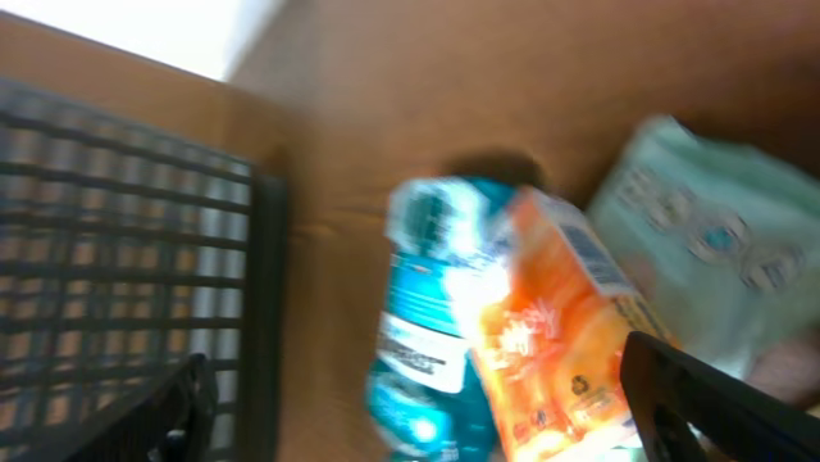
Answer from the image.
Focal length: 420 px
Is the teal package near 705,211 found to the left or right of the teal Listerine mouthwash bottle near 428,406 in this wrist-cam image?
Right
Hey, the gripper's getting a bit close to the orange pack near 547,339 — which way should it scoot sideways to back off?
Left
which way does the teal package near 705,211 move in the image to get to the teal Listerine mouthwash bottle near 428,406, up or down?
Down
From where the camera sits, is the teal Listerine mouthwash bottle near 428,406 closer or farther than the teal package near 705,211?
Farther
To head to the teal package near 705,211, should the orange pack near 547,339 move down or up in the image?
Up
